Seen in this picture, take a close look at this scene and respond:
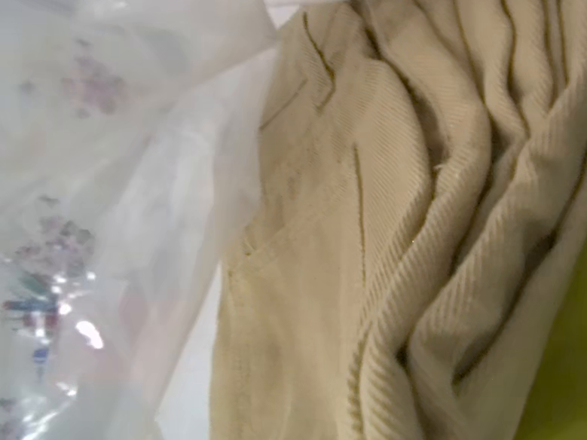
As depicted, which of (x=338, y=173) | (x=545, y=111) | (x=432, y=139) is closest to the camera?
(x=545, y=111)

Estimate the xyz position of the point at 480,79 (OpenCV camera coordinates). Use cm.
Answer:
(5.8, -4.1, 14.7)

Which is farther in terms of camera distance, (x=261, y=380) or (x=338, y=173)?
(x=261, y=380)

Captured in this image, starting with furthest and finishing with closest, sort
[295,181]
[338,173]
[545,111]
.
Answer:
[295,181] > [338,173] > [545,111]

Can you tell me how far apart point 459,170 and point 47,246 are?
698 mm

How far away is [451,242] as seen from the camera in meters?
0.106

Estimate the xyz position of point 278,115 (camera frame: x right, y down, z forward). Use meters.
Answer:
(-0.005, -0.050, 0.261)

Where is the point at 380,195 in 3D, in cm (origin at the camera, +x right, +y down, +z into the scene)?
(3.0, -0.8, 16.7)

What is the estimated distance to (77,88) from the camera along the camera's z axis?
0.767 meters

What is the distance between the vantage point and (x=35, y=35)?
0.752 m

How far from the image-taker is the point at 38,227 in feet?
2.376

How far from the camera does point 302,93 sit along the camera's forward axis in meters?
0.244

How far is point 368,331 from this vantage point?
92 mm

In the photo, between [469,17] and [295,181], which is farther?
[295,181]

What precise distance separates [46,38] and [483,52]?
0.746 meters

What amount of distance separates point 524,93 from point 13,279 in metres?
0.705

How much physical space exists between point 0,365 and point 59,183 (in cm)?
21.6

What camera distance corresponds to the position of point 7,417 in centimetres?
68.2

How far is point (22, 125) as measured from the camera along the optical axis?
0.734 meters

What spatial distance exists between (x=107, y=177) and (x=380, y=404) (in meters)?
0.738

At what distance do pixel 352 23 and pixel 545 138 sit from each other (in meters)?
0.123

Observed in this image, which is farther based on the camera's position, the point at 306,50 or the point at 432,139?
the point at 306,50

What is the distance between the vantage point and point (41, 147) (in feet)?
2.422
